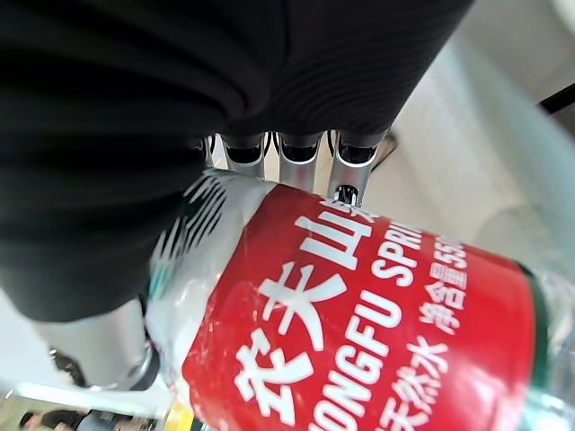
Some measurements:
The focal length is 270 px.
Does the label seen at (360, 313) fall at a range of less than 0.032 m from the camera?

No.

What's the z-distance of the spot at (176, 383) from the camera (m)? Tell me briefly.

0.074 m, roughly.

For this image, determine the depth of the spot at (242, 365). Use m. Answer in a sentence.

It's 0.068 m away.

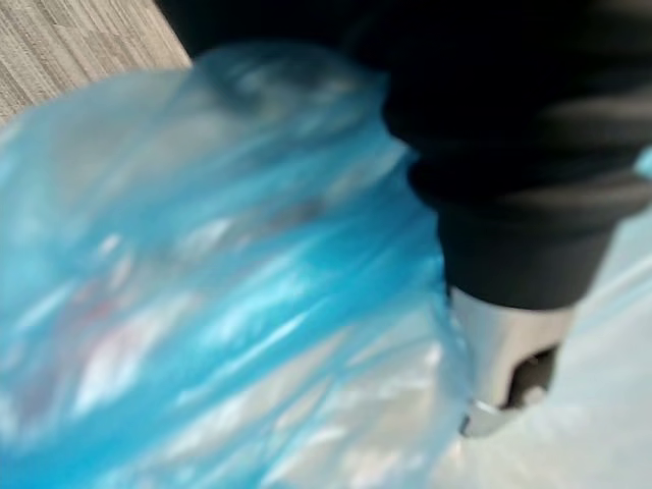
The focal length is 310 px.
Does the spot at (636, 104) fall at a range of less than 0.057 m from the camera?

No.

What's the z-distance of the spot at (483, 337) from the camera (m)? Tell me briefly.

0.158 m, roughly.

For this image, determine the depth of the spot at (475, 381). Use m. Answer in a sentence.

It's 0.175 m away.

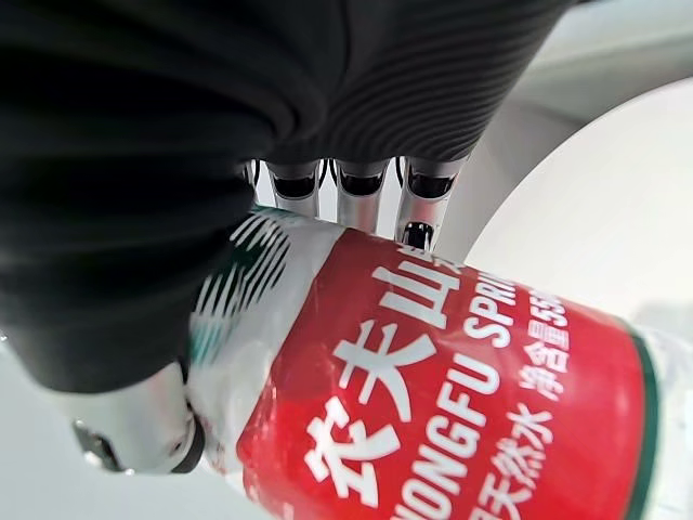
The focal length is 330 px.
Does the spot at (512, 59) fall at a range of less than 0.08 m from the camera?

Yes.

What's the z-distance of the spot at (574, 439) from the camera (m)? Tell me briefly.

0.065 m, roughly.

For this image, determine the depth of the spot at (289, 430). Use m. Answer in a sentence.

It's 0.072 m away.

